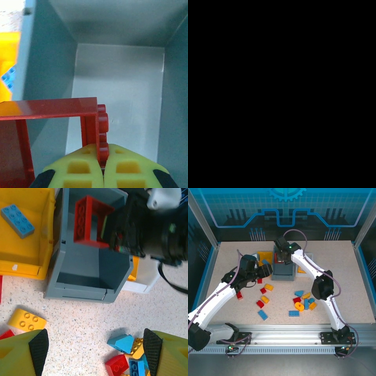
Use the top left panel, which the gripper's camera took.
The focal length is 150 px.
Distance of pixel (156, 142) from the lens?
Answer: 0.203 metres.
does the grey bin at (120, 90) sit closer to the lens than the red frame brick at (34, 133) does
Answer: No.
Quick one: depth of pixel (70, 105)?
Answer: 0.078 metres.
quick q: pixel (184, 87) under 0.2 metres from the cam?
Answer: Yes.
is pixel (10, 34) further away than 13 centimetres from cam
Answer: Yes.
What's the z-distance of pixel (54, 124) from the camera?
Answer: 0.172 metres.
